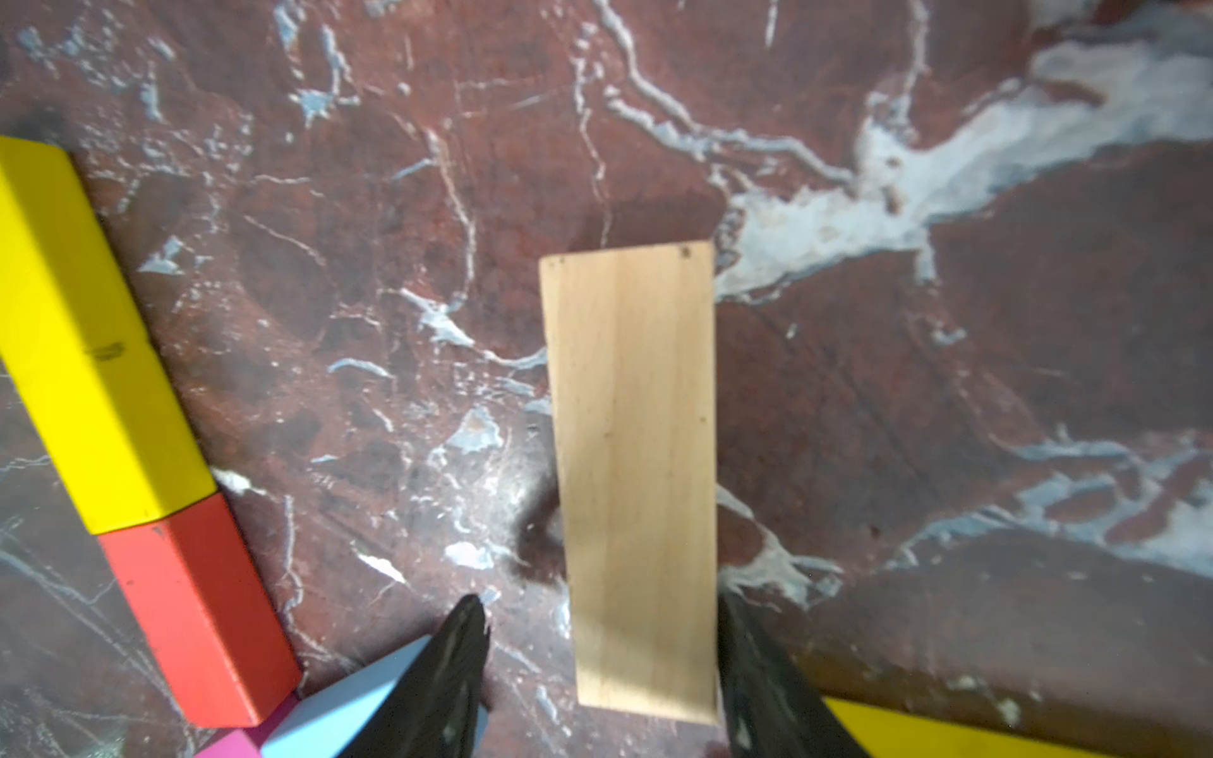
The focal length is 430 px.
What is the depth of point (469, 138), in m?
0.09
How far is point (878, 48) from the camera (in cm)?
6.9
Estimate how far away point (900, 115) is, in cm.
7.0
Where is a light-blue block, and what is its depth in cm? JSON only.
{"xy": [340, 708], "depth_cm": 11.1}
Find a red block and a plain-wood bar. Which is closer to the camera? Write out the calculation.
Red block: at (196, 609), depth ≈ 11.4 cm
Plain-wood bar: at (633, 460), depth ≈ 7.7 cm
Compare the depths: 7.7 < 11.4
Closer to the camera: plain-wood bar
